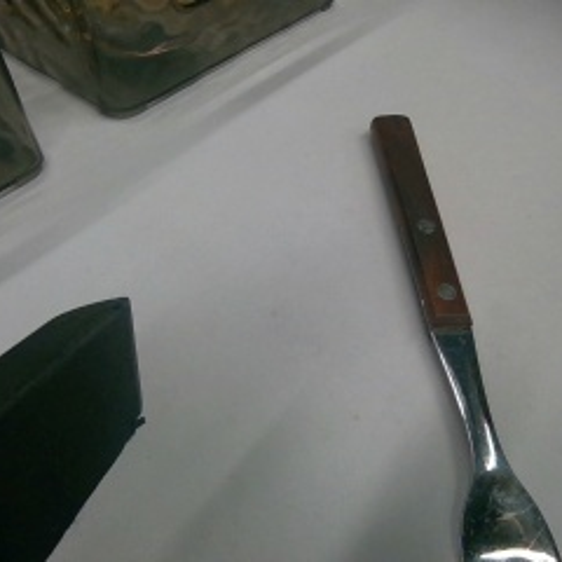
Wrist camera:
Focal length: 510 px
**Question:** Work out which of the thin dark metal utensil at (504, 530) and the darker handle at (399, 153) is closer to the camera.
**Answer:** I'd say the thin dark metal utensil.

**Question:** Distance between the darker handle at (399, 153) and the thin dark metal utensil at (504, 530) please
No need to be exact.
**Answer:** Looks like 0.13m.

